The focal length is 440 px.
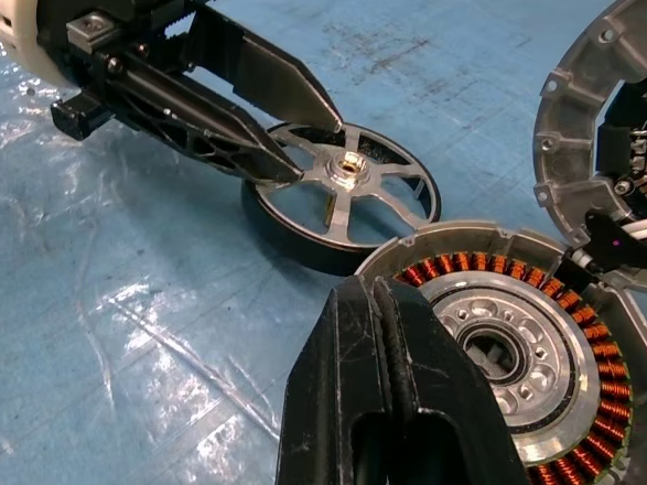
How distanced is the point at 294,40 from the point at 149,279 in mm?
212

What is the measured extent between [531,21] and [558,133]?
0.230m

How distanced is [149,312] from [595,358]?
160mm

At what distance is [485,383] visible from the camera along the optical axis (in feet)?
0.218

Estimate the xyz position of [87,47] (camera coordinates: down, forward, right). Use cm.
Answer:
(-6.3, 13.8, -7.6)

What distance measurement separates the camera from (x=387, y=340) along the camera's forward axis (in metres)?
0.074

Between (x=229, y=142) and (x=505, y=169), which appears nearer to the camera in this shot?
(x=229, y=142)

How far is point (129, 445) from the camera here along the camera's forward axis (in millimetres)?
145

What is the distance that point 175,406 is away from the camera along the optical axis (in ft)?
0.500

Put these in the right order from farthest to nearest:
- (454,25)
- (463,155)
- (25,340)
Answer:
(454,25) → (463,155) → (25,340)

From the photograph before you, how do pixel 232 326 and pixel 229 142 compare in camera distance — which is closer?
pixel 229 142

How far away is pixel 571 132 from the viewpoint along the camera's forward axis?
0.130 meters

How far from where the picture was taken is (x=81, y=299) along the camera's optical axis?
181mm

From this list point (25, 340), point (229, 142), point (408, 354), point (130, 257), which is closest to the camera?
point (408, 354)

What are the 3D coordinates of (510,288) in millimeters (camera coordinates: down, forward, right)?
(15, 143, 62)

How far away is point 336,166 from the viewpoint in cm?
17.7

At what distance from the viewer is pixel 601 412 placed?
0.121 m

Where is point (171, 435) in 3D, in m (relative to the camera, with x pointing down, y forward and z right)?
(0.067, 0.146, -0.052)

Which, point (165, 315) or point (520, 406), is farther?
point (165, 315)

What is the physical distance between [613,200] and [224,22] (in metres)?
0.157

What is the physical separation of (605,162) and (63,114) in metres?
0.176

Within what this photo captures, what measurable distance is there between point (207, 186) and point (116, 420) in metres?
0.116

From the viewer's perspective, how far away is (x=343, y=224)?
16.3 centimetres
